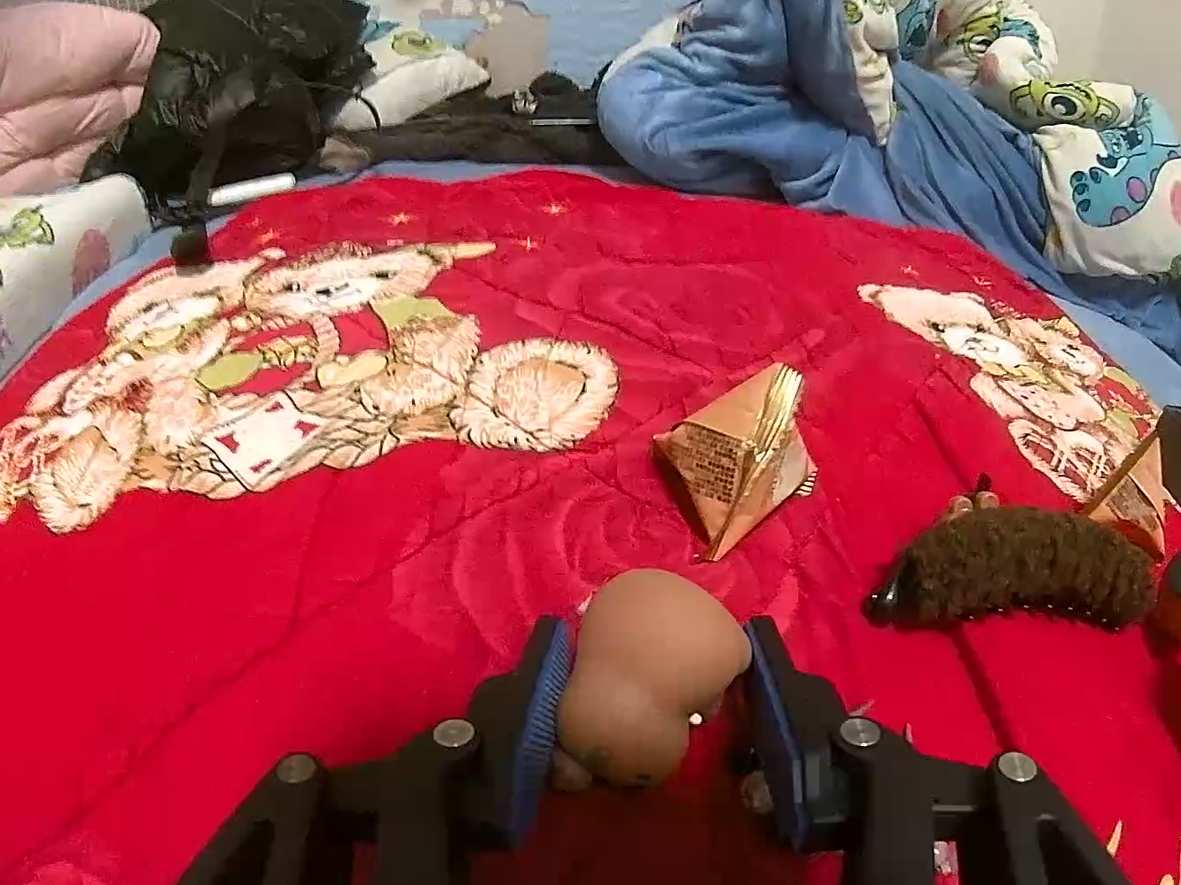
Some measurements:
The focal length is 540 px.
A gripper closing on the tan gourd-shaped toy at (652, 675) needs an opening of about 0.029 meters.
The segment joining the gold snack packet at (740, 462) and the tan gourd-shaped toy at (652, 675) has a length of 0.072 meters.
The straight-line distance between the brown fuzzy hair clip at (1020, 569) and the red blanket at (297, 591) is 0.199 meters.
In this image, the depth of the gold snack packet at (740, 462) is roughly 0.148 meters.
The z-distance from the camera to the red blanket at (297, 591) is 0.118 meters.
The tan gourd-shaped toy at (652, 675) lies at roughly 0.093 meters from the camera.
